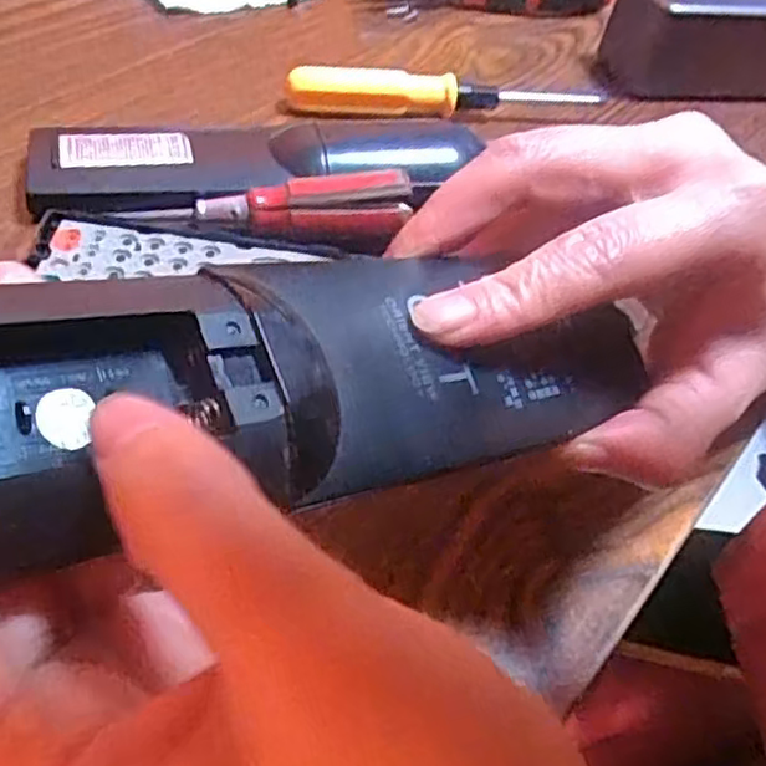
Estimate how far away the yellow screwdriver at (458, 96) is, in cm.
42.1
